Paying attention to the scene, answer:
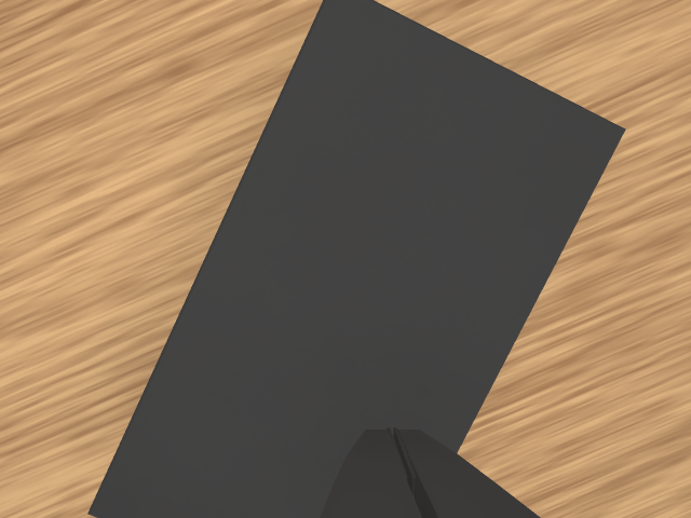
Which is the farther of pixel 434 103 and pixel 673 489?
pixel 673 489

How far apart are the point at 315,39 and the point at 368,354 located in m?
0.085

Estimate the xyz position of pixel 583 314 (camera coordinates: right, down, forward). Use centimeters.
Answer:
(8.8, 2.1, 22.1)

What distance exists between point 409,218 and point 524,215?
3.1cm

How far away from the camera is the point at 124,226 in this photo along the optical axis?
204mm

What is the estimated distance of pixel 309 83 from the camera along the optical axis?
0.152 metres

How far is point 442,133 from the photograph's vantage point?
157mm

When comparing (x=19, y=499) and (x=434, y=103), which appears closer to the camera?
(x=434, y=103)

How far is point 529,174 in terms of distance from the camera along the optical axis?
16.0 cm

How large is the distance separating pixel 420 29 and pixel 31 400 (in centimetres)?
18.4

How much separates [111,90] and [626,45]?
18.1 centimetres

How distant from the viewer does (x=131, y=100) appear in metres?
0.199

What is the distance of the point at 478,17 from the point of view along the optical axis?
0.675ft

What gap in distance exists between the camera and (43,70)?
0.196 m

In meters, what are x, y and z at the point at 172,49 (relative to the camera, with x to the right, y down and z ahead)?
(-0.060, -0.072, 0.199)

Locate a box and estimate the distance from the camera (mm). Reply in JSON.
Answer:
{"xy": [358, 270], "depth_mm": 159}

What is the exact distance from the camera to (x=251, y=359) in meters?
0.160
